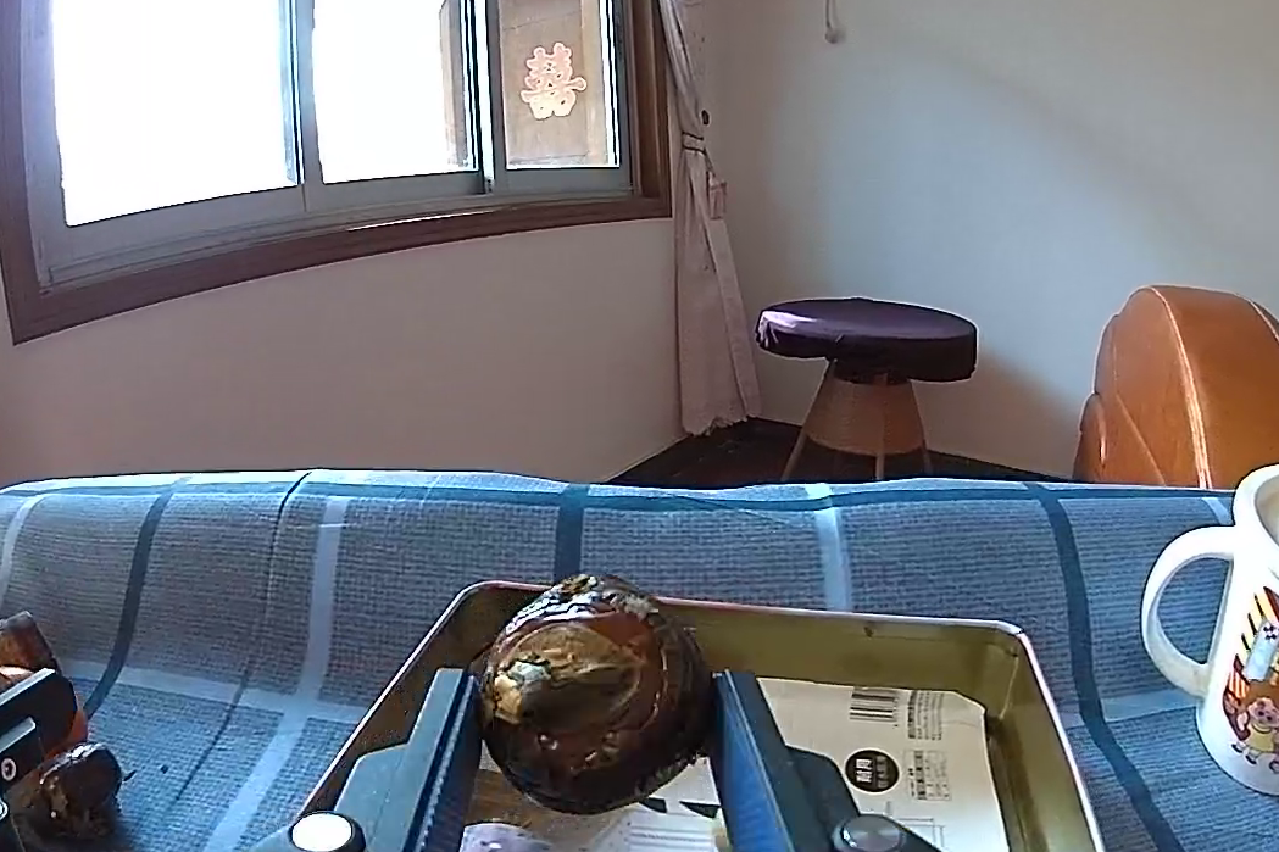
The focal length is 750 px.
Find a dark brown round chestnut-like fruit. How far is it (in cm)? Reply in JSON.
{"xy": [596, 705], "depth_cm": 10.5}
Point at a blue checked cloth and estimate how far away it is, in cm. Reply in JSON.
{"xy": [198, 678], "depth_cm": 28.3}
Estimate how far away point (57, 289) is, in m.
0.906
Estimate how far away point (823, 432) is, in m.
1.949
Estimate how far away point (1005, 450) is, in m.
2.160
